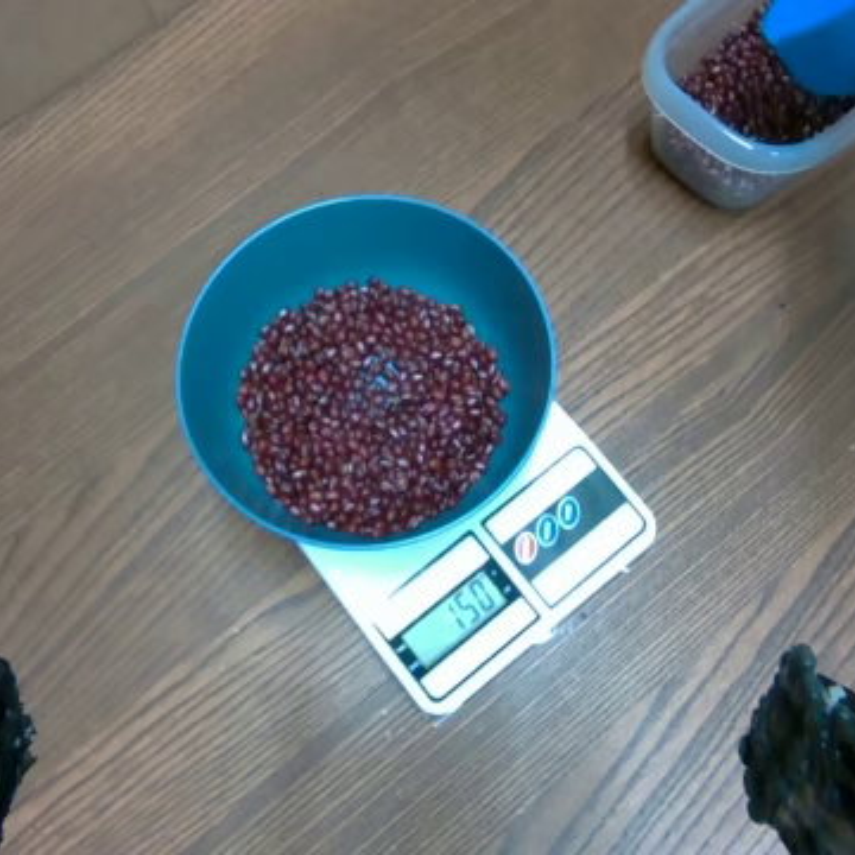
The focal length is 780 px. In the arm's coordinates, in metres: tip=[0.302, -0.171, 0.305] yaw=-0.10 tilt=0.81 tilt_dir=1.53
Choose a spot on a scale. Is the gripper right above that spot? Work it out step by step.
Scale: at (459, 597)
Spot straight below the gripper: (432, 710)
Offset right in the picture ~ 0.014 m
Offset up in the picture ~ 0.054 m
Picture right, in the arm's axes = (cos(yaw), sin(yaw)) = (cos(-0.10), sin(-0.10)) = (0.995, -0.100)
Picture up, in the arm's axes = (-sin(yaw), cos(yaw)) = (0.100, 0.995)
Move = offset right * picture right + offset up * picture up = 0.014 * (0.995, -0.100) + 0.054 * (0.100, 0.995) = (0.019, 0.052) m
New position = tip + move = (0.302, -0.171) + (0.019, 0.052) = (0.321, -0.119) m
Length of the move = sqrt(0.019**2 + 0.052**2) = 0.055 m
Lined up (within 0.02 m)? 0.055 >= 0.02, so no
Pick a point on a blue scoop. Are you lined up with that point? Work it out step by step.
Blue scoop: at (851, 43)
Spot straight below the gripper: (432, 710)
Offset right in the picture ~ 0.198 m
Offset up in the picture ~ 0.292 m
Picture right, in the arm's axes = (cos(yaw), sin(yaw)) = (cos(-0.10), sin(-0.10)) = (0.995, -0.100)
Picture up, in the arm's axes = (-sin(yaw), cos(yaw)) = (0.100, 0.995)
Move = offset right * picture right + offset up * picture up = 0.198 * (0.995, -0.100) + 0.292 * (0.100, 0.995) = (0.226, 0.271) m
New position = tip + move = (0.302, -0.171) + (0.226, 0.271) = (0.528, 0.100) m
Length of the move = sqrt(0.226**2 + 0.271**2) = 0.353 m
Lined up (within 0.02 m)? 0.353 >= 0.02, so no
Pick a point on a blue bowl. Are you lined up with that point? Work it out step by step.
Blue bowl: at (347, 238)
Spot straight below the gripper: (432, 710)
Offset right in the picture ~ -0.041 m
Offset up in the picture ~ 0.220 m
Picture right, in the arm's axes = (cos(yaw), sin(yaw)) = (cos(-0.10), sin(-0.10)) = (0.995, -0.100)
Picture up, in the arm's axes = (-sin(yaw), cos(yaw)) = (0.100, 0.995)
Move = offset right * picture right + offset up * picture up = -0.041 * (0.995, -0.100) + 0.220 * (0.100, 0.995) = (-0.019, 0.223) m
New position = tip + move = (0.302, -0.171) + (-0.019, 0.223) = (0.283, 0.052) m
Length of the move = sqrt((-0.019)**2 + 0.223**2) = 0.224 m
Lined up (within 0.02 m)? 0.224 >= 0.02, so no
